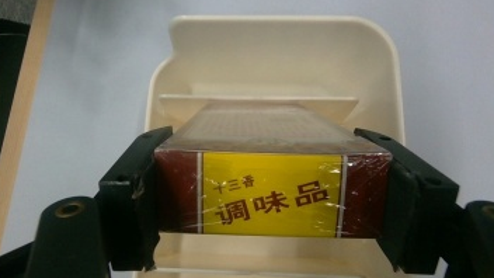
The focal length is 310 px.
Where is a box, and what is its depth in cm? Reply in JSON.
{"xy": [267, 171], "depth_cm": 7.1}
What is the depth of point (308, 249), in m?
0.228
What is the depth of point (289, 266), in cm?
22.6
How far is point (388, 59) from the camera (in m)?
0.159
